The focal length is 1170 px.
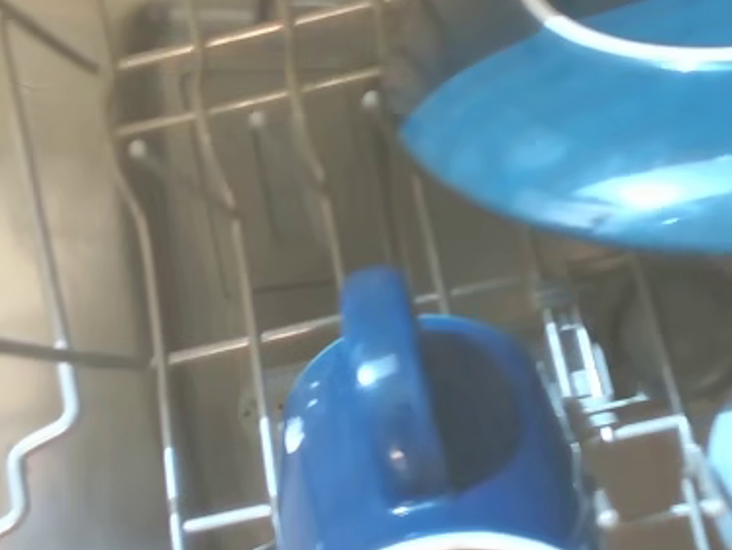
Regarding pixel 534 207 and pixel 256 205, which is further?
pixel 256 205

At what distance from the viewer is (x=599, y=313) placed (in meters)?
0.373

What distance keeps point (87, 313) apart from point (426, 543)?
0.243 m

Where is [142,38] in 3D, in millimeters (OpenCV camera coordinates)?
(-91, -96, 491)

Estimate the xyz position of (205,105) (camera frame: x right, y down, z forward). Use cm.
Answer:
(-6.7, -7.1, 50.0)

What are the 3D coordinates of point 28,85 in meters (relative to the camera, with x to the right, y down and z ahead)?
(-0.130, -0.073, 0.468)

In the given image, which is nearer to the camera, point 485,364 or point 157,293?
point 485,364

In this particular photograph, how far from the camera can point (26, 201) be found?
17.96 inches

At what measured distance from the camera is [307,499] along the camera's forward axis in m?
0.282

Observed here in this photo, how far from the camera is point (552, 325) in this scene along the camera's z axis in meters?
0.369

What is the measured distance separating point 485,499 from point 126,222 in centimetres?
25.2

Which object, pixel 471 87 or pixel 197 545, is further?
pixel 197 545

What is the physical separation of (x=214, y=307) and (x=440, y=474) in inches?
9.50

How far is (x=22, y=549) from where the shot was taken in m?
0.430

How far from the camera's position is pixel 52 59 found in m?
0.472

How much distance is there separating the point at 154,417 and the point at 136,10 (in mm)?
166

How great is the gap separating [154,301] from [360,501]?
220mm

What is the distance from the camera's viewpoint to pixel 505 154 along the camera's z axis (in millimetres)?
279

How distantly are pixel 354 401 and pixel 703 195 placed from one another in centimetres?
9.0

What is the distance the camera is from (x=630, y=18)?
28.6cm

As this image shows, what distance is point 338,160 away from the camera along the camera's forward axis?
50.2 cm
